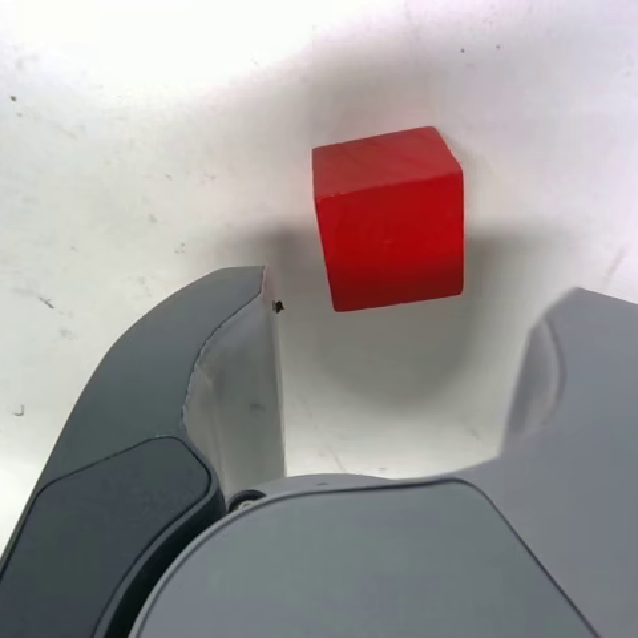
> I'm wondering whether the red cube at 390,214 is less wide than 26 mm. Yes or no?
no
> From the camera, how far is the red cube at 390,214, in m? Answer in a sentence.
The red cube at 390,214 has a depth from the camera of 0.140 m.
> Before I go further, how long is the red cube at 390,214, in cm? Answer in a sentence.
The longest side of the red cube at 390,214 is approximately 5.4 cm.
